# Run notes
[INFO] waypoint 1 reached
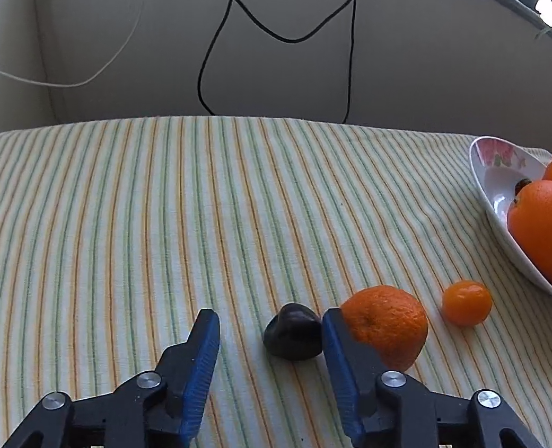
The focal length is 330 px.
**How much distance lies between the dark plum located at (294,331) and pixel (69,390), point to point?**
9.4 cm

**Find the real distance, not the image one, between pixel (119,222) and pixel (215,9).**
29.8 cm

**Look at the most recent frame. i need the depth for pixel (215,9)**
31.6 cm

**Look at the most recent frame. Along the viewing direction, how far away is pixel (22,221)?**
14.0 cm

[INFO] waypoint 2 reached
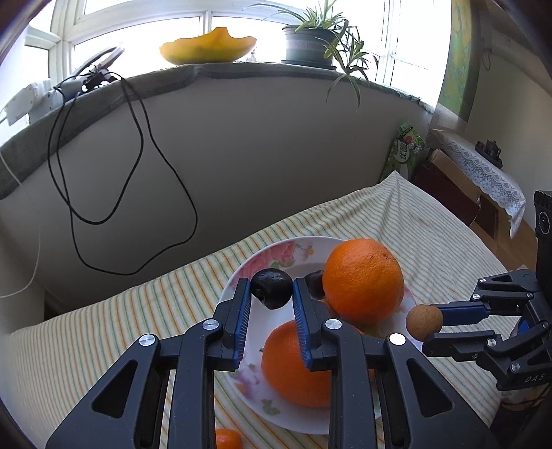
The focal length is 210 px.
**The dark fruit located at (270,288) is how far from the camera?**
11.1 cm

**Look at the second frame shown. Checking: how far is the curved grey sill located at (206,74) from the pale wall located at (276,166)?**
25.4 cm

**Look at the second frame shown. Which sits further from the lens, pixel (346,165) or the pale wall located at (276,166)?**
pixel (346,165)

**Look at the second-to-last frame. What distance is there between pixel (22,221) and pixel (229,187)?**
12.2 cm

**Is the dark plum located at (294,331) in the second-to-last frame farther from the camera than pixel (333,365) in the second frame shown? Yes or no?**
yes

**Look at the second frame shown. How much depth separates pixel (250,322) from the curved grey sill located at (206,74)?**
9.2 cm

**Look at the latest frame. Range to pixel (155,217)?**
36.0 cm

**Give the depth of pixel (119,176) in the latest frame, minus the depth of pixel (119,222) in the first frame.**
11.5 cm

